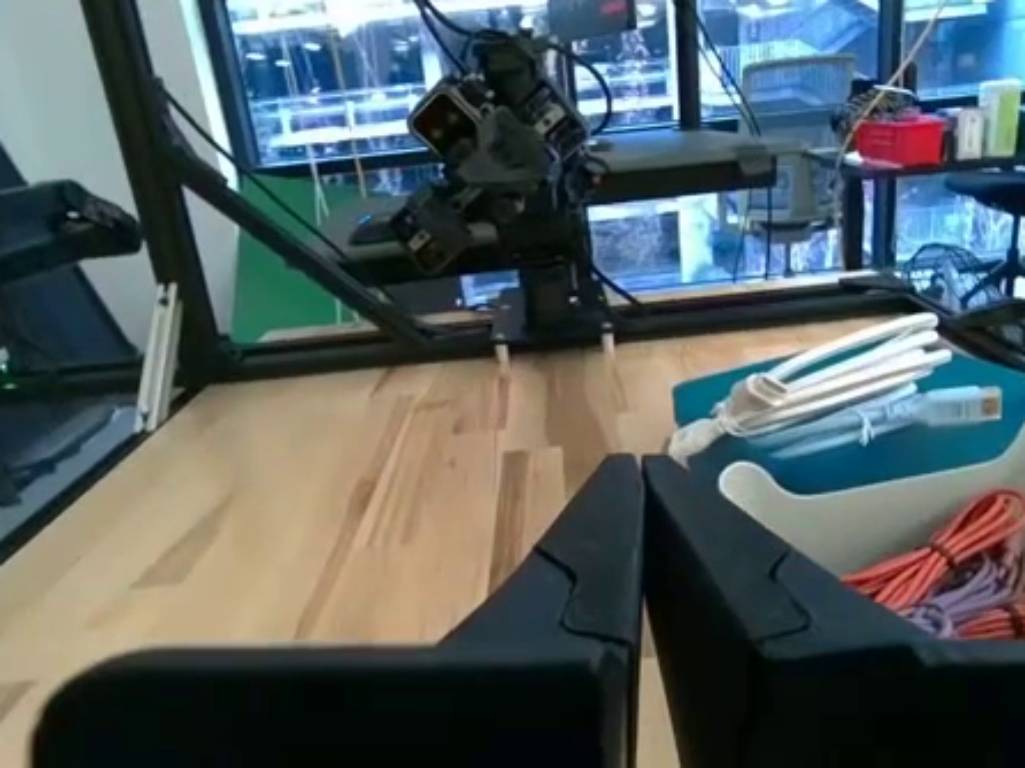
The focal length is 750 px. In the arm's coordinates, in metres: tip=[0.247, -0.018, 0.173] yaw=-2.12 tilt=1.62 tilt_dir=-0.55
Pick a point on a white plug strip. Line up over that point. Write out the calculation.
White plug strip: at (856, 385)
Going straight down, the gripper lands: below the image
Error right in the image: about 0.120 m
Error up in the image: about 0.252 m
Image right, in the arm's axes = (cos(yaw), sin(yaw)) = (cos(-2.12), sin(-2.12)) = (-0.522, -0.853)
Image up, in the arm's axes = (-sin(yaw), cos(yaw)) = (0.853, -0.522)
Move = error right * image right + error up * image up = 0.120 * (-0.522, -0.853) + 0.252 * (0.853, -0.522) = (0.152, -0.234) m
New position = tip + move = (0.247, -0.018) + (0.152, -0.234) = (0.399, -0.252) m
Length of the move = sqrt(0.152^2 + (-0.234)^2) = 0.279 m
Lined up already (within 0.02 m)? 0.279 >= 0.02, so no
